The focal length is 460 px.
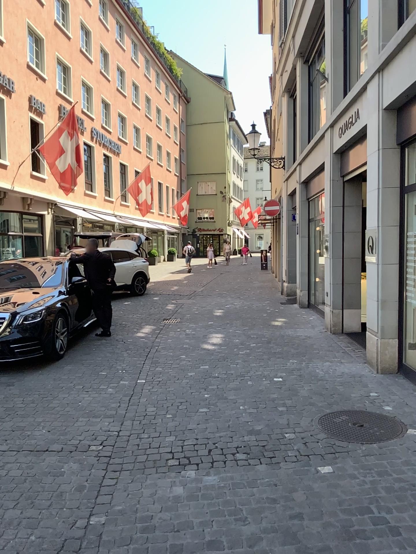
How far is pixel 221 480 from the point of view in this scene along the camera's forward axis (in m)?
3.10

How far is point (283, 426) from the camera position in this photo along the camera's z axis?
398 centimetres

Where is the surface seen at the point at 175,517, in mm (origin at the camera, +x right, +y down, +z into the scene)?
(-196, 1419, 2709)

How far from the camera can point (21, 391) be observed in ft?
16.1

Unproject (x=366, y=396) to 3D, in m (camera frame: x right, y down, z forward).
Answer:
(1.58, 1.21, 4.64)

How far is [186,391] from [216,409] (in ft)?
1.96

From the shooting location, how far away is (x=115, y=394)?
16.0 feet

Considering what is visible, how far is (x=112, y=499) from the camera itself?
2914 mm

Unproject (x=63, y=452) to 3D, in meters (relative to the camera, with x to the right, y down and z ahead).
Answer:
(-1.13, 1.37, 3.57)

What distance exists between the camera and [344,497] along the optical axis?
2.85 m

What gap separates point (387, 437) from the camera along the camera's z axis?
12.1 feet

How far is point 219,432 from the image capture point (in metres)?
3.88

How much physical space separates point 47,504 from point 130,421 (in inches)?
51.6

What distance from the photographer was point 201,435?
3.84 m
